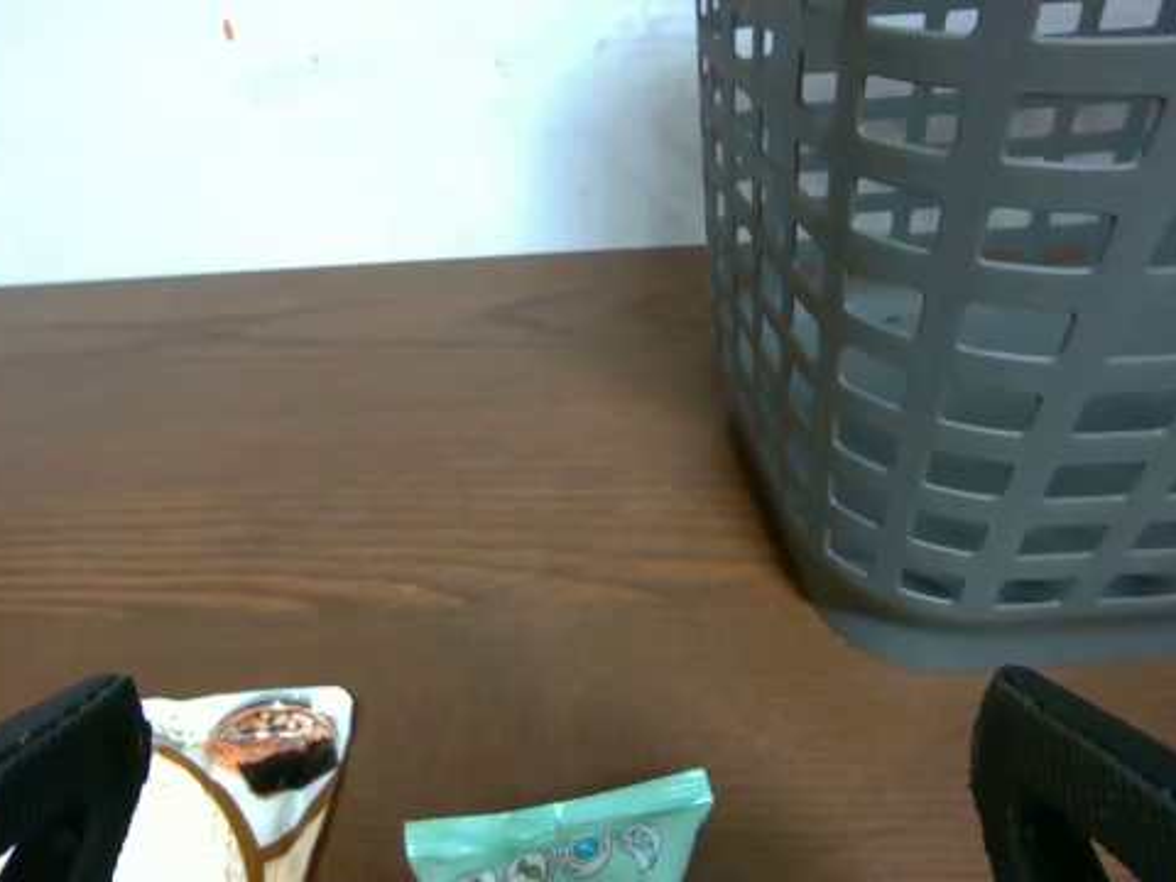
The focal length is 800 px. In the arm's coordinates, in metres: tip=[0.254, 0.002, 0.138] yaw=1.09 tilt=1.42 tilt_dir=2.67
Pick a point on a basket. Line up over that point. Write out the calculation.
Basket: at (1000, 167)
Where the gripper would land: below the picture
Error right in the picture ≈ 0.101 m
Error up in the picture ≈ 0.103 m
Picture right, in the arm's axes = (cos(yaw), sin(yaw)) = (cos(1.09), sin(1.09)) = (0.462, 0.887)
Picture up, in the arm's axes = (-sin(yaw), cos(yaw)) = (-0.887, 0.462)
Move = error right · picture right + error up · picture up = 0.101 · (0.462, 0.887) + 0.103 · (-0.887, 0.462) = (-0.045, 0.137) m
Target = tip + move = (0.254, 0.002) + (-0.045, 0.137) = (0.209, 0.139) m
Length of the move = √((-0.045)² + 0.137²) = 0.144 m
Lined up already (within 0.02 m)? 0.144 ≥ 0.02, so no
